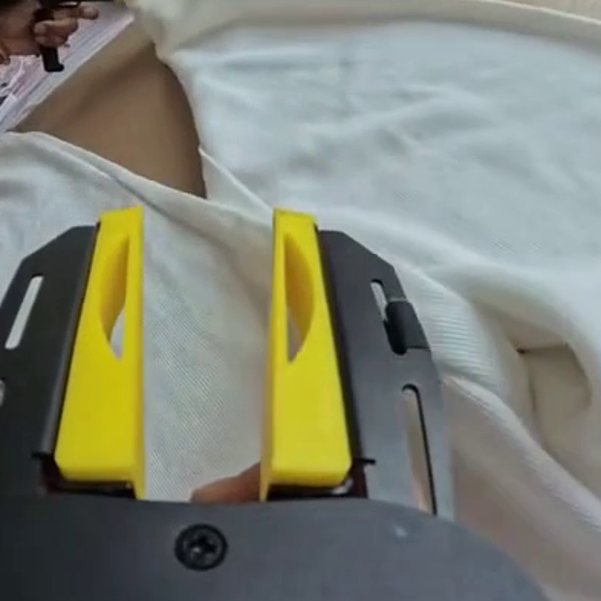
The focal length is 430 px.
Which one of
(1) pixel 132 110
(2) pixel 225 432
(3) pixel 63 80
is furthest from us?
(3) pixel 63 80

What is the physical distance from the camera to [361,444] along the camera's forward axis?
0.072m

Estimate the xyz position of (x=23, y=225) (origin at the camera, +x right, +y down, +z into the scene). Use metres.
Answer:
(-0.361, -0.089, 0.482)

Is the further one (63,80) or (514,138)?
(63,80)

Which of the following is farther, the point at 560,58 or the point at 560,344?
the point at 560,58

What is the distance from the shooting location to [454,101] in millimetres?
346

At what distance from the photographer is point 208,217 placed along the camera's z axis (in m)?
0.362

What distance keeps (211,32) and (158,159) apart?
21.5cm

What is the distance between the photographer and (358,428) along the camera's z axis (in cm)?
7.4

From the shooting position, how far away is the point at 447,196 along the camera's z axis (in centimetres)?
30.7

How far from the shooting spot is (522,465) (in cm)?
18.3

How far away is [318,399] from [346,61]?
0.438 metres

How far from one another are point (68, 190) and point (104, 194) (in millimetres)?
85

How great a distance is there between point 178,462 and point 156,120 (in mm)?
427

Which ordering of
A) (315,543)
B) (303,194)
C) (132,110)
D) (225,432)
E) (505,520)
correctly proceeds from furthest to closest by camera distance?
(132,110), (303,194), (225,432), (505,520), (315,543)

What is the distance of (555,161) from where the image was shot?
0.934 ft

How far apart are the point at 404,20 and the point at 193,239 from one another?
0.347 metres

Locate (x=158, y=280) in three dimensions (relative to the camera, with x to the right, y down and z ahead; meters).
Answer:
(-0.124, -0.016, 0.367)

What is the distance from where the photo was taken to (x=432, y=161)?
32.6 cm

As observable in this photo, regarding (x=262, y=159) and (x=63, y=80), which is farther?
(x=63, y=80)

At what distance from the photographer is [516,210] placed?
0.923 ft

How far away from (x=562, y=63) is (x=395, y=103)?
0.165 metres

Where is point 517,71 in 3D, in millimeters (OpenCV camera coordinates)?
(208, -192, 339)
